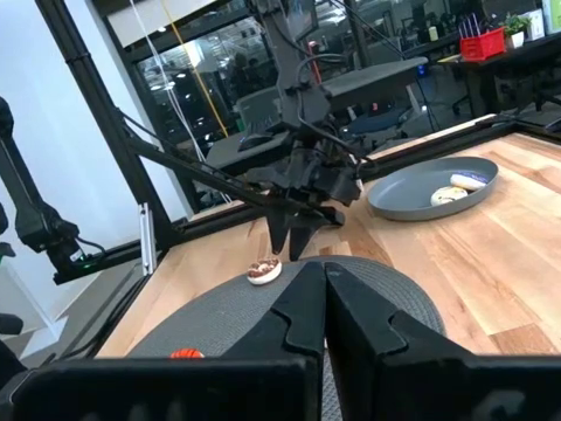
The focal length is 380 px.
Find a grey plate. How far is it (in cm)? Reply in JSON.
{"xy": [399, 197], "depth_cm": 60.8}
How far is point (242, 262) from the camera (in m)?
0.596
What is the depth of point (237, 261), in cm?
60.8
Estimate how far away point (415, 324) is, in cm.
6.8
